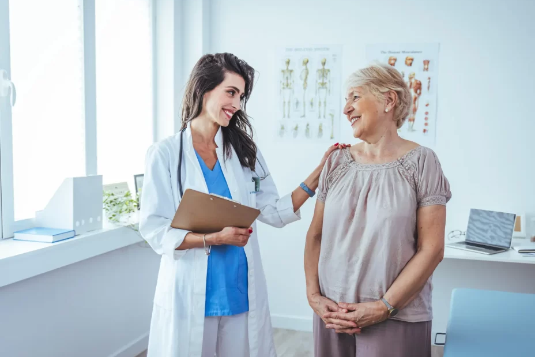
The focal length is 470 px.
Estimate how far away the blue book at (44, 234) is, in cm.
215.6
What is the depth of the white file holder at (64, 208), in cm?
231.8
